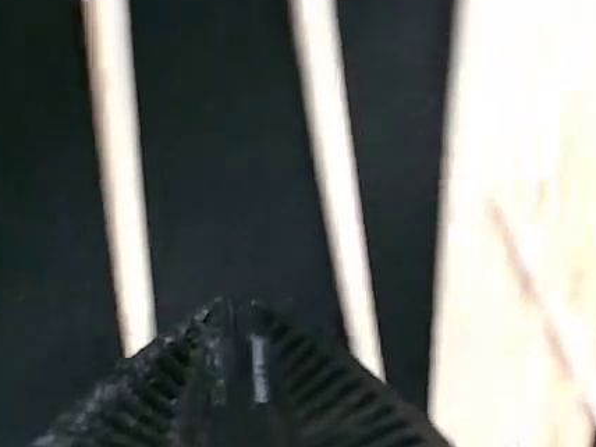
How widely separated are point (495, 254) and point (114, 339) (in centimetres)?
9.2

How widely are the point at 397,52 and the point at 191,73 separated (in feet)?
0.144

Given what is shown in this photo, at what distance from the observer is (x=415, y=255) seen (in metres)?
0.152

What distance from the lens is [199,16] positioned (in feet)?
0.417

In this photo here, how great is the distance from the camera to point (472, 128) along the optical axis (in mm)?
140

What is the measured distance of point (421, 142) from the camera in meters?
0.143

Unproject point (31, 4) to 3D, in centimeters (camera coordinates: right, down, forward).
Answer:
(-5.1, -4.2, 12.1)

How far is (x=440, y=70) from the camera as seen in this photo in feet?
0.455

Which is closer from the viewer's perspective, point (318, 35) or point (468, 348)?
point (318, 35)

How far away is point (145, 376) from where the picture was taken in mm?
104

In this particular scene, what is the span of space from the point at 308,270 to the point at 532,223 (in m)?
0.054

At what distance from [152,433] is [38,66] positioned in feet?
0.249

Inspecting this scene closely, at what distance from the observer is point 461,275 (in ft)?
0.500

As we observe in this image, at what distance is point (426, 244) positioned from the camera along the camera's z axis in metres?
0.152

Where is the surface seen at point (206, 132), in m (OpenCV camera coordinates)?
(-0.019, -0.019, 0.135)

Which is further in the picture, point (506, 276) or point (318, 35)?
point (506, 276)

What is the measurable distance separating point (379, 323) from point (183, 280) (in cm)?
4.9

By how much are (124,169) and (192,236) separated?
2.1 centimetres

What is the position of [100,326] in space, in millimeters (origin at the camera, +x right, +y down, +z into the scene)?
(-45, 24, 143)

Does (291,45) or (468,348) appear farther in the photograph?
(468,348)

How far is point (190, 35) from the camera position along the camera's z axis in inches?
5.04
